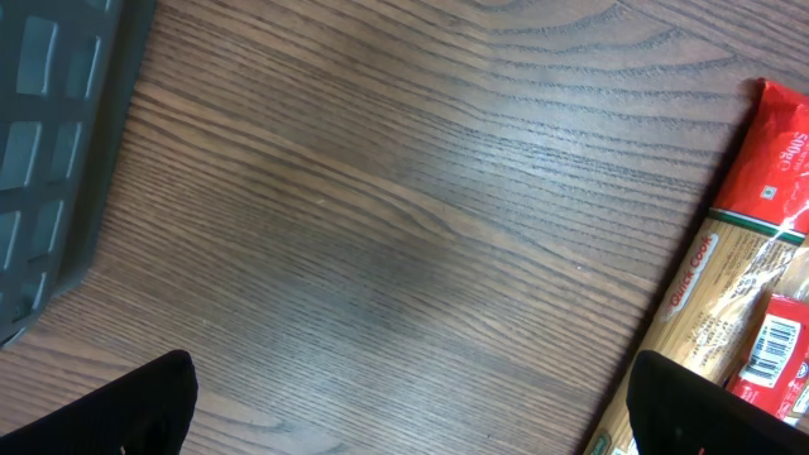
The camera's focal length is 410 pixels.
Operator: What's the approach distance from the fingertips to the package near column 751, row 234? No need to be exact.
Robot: About 10 cm.
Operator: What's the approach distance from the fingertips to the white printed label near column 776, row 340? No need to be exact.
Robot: About 7 cm.
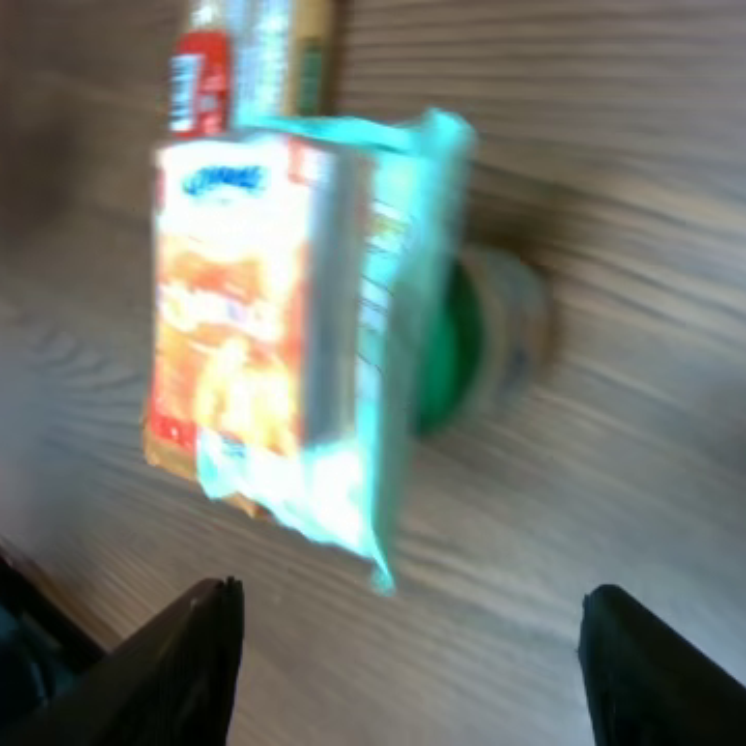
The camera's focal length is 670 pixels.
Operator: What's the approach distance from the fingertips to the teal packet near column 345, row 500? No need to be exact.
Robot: About 8 cm.
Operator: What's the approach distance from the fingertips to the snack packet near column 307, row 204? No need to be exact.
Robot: About 8 cm.
